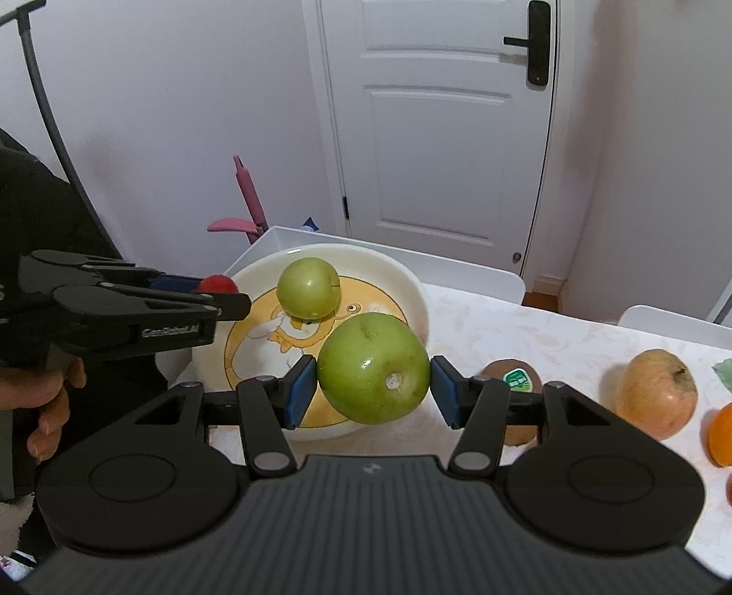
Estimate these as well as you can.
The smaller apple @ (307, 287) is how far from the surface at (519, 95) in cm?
96.7
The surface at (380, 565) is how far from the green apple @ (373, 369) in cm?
8.6
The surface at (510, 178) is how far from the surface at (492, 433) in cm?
116.4
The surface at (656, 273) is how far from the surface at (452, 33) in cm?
86.4
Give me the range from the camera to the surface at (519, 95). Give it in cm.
86.1
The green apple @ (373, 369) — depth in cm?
11.9
